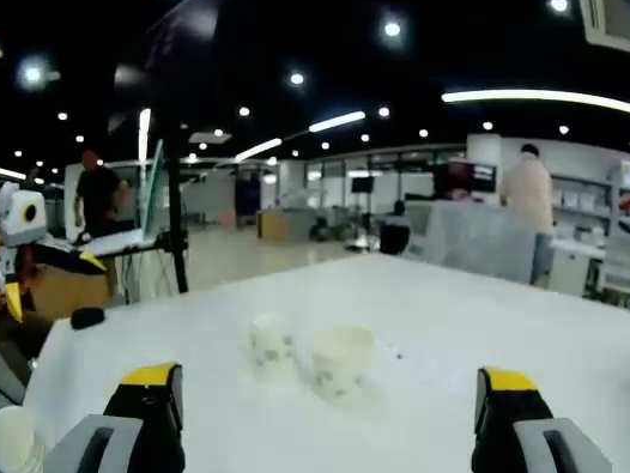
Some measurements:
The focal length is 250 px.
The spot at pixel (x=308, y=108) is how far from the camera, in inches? Roughly 165.8 inches.
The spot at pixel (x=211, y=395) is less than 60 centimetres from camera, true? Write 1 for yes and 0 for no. 1
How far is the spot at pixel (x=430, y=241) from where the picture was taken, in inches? The depth is 36.8 inches.
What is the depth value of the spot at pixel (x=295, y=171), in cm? It's roughly 550.2 centimetres from the lens.
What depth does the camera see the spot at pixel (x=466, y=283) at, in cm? About 67.4 centimetres from the camera.
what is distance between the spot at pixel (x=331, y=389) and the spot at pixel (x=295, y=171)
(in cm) It's about 551.8 centimetres.
